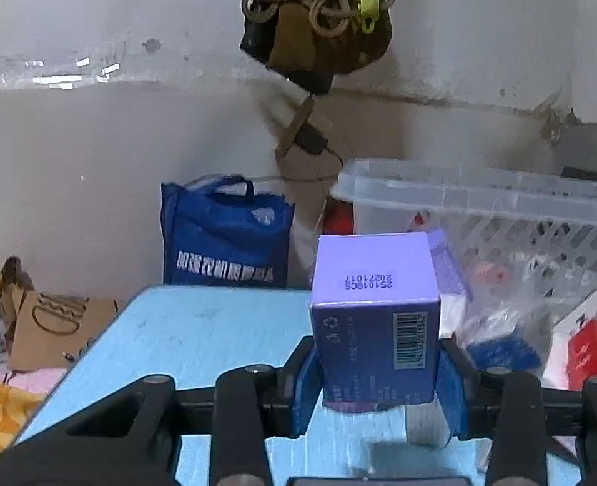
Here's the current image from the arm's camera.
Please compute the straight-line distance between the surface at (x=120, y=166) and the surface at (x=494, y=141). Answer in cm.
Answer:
95.9 cm
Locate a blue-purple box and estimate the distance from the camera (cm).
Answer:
(x=373, y=324), 12.3 cm
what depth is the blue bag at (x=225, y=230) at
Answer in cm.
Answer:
87.1 cm
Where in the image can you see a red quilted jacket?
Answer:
red quilted jacket not found
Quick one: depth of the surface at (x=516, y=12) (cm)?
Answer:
110.6 cm
